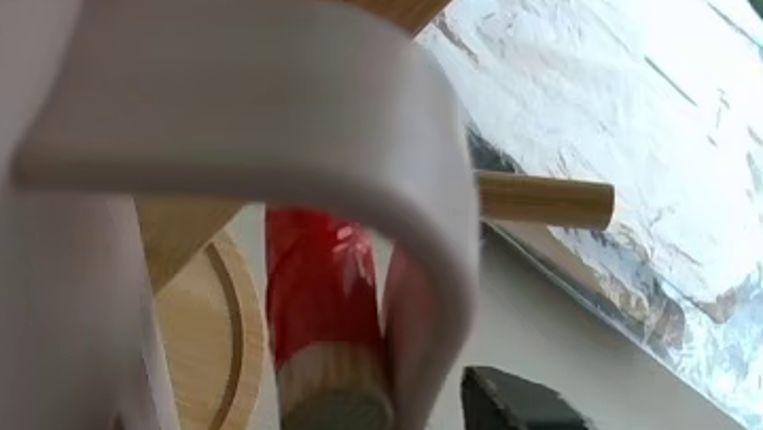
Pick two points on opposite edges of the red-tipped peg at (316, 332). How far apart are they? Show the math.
Actual size ~ 1.0 cm
Edges: (271, 338), (380, 324)
Size in the image = sqrt((380 - 271)**2 + (338 - 324)**2) = 110 px
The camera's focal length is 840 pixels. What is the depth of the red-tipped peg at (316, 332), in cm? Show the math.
Distance from the camera = focal length * actual size / size in the image = 840 * 1.0 / 110 = 7.6 cm
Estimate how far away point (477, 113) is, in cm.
33.6
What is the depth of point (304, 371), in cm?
7.3
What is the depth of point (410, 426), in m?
0.074
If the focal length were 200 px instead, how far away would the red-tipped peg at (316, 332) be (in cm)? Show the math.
Distance from the camera = focal length * actual size / size in the image = 200 * 1.0 / 110 = 1.8 cm
